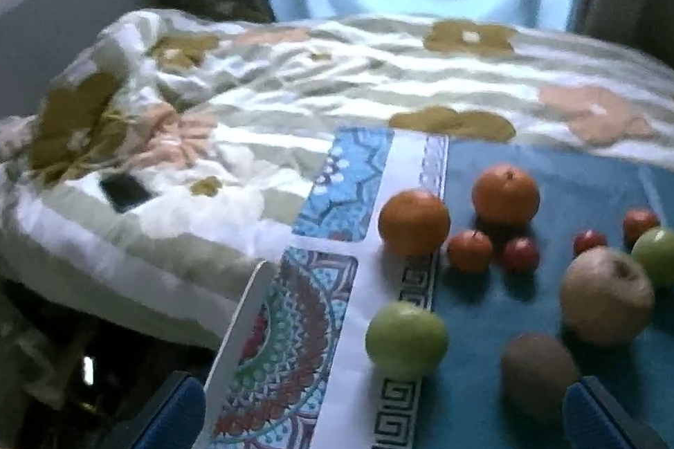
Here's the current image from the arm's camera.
Is the green apple @ (406,335)'s width under 90 mm? Reply YES or NO.
=> YES
the depth at the green apple @ (406,335)? No need to be exact. Tell me briefly.
=> Close to 263 mm.
Estimate, in the real 3D scene, the distance from the green apple @ (406,335) to the kiwi @ (536,364). No need to be exact. Tell me briefly.
=> 86 mm or so.
